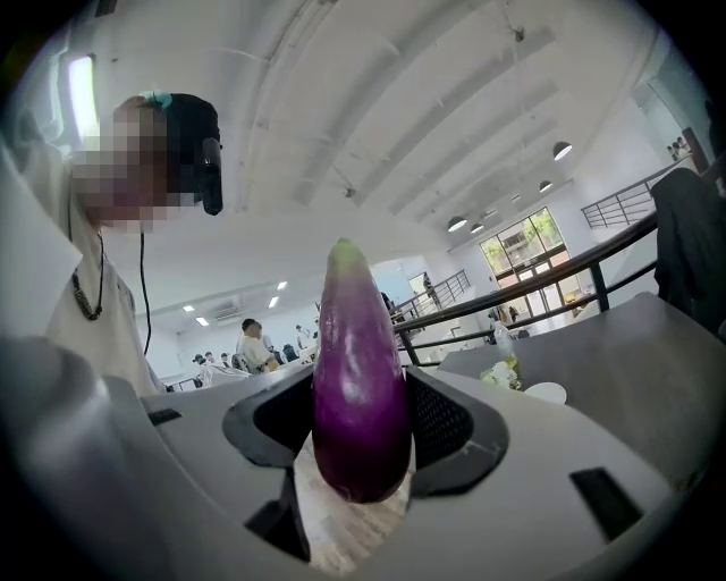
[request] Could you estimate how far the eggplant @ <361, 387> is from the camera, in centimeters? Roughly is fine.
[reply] Somewhere near 6 centimeters.
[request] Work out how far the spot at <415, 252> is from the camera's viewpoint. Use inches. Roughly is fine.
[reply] The camera is 207 inches from the spot at <415, 252>.
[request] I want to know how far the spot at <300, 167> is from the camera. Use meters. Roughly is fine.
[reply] Looks like 2.34 meters.
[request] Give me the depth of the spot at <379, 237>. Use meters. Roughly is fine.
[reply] Estimated at 4.31 meters.
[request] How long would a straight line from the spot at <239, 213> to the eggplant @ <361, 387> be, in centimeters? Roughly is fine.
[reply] Around 323 centimeters.
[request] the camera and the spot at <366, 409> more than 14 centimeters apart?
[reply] no
